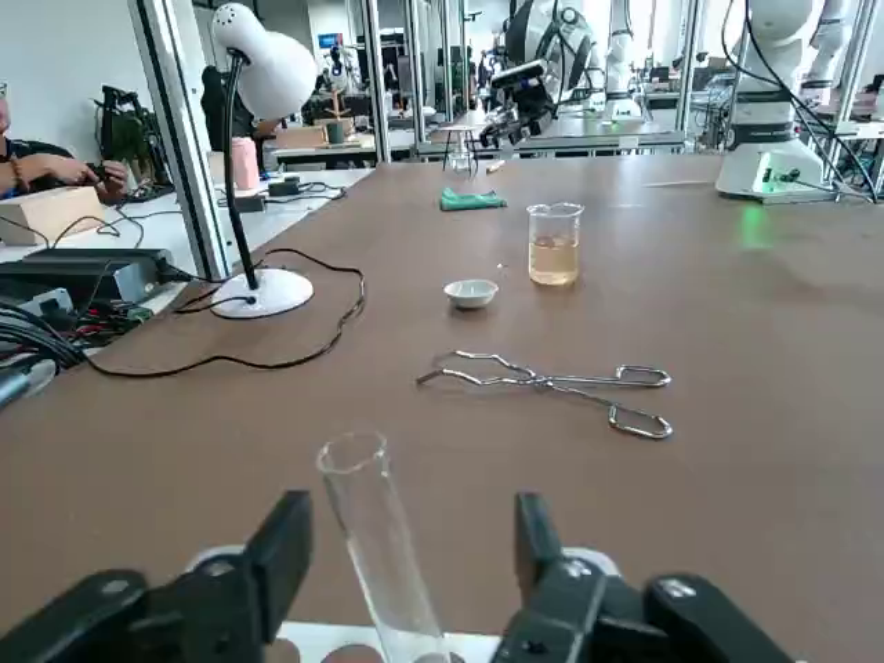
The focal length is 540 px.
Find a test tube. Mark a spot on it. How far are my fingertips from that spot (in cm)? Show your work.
Where the fingertips would meet: at (416, 513), depth ≈ 15.6 cm
Test tube: at (354, 462), depth ≈ 13.2 cm
Ahead = object depth - fingertip depth = 13.2 - 15.6 = -2.4 cm
Right of the fingertips ≈ -1.4 cm
Down from the fingertips ≈ -2.0 cm
Total distance = √(ahead² + right² + down²) = √((-2.4)² + (-1.4)² + (-2.0)²) = 3.4 cm
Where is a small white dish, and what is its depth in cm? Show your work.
Location: (474, 293)
Edge pixels: (446, 294), (496, 294)
Apparent span = 496 - 446 = 50 px
Real span ≈ 6.2 cm
Depth = focal length × real span / apparent span = 540 × 6.2 / 50 = 67.0 cm
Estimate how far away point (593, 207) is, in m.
1.138
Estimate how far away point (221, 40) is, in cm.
61.8
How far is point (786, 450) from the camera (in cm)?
39.8
